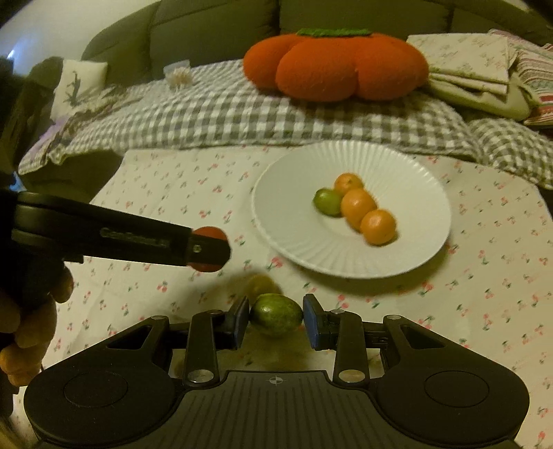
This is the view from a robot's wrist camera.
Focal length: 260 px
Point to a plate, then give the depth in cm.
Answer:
(x=294, y=180), 30.2 centimetres
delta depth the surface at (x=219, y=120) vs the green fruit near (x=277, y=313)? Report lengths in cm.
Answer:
28.7 centimetres
